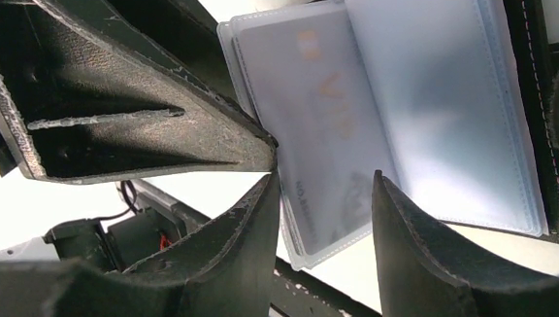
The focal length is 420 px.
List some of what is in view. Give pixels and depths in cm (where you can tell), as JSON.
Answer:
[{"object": "clear sleeve leaf", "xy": [444, 75]}, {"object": "pale card", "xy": [318, 109], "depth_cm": 15.5}]

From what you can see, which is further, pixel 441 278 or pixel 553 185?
pixel 553 185

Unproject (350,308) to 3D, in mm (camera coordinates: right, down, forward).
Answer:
(45, 92, 260)

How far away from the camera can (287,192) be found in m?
0.15

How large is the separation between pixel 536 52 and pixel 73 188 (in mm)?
870

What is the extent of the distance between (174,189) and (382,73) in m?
0.40

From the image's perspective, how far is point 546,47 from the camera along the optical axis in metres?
0.11

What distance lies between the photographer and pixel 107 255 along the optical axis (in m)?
0.56

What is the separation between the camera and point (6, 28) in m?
0.13

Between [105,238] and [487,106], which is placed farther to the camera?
[105,238]

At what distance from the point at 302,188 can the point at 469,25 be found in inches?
3.06

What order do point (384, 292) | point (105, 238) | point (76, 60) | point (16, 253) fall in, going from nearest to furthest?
point (384, 292) < point (76, 60) < point (16, 253) < point (105, 238)

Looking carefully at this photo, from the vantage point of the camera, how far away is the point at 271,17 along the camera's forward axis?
146mm

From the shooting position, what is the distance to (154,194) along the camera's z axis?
58.8cm

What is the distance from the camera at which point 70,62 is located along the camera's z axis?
0.462 feet

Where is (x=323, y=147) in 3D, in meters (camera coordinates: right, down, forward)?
(0.017, -0.004, 0.156)

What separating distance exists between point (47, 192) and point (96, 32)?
0.80 m

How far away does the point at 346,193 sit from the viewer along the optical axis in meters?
0.16
